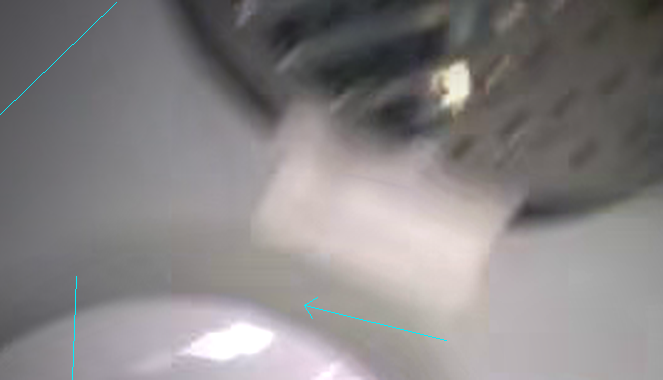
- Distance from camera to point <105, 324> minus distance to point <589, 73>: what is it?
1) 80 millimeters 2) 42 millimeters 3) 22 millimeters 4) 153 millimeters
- 1) 80 millimeters
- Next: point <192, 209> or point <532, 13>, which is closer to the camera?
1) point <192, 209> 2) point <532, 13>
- 2) point <532, 13>
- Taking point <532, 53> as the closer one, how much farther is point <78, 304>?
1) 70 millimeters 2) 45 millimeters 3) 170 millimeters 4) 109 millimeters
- 4) 109 millimeters
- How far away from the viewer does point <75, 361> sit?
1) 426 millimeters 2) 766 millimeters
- 1) 426 millimeters
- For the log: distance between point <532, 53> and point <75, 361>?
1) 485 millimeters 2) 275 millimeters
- 2) 275 millimeters
